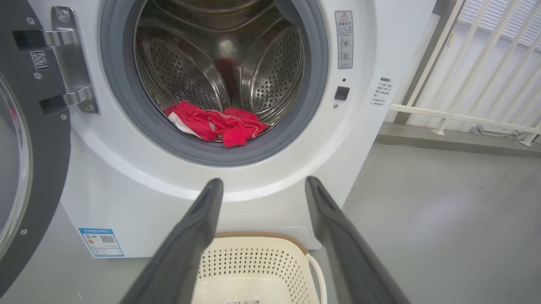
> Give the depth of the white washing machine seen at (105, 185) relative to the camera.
about 367 mm
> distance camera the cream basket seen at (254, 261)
about 540 mm
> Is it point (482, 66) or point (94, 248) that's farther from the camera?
point (482, 66)
